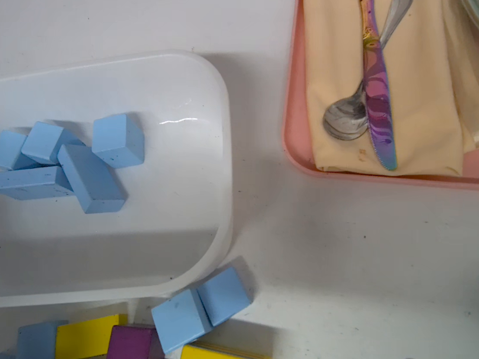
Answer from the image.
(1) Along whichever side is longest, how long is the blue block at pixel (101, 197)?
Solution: 63 millimetres.
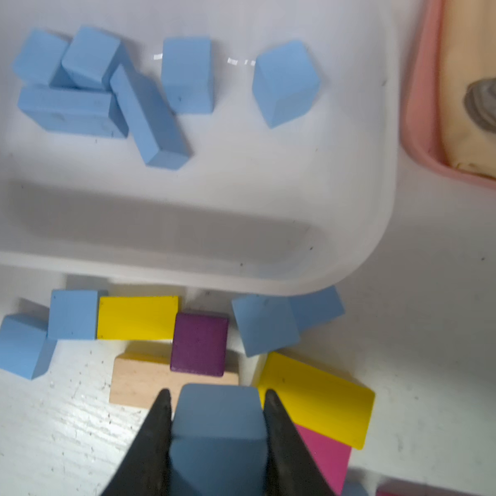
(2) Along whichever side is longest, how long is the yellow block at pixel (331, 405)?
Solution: 58 millimetres.
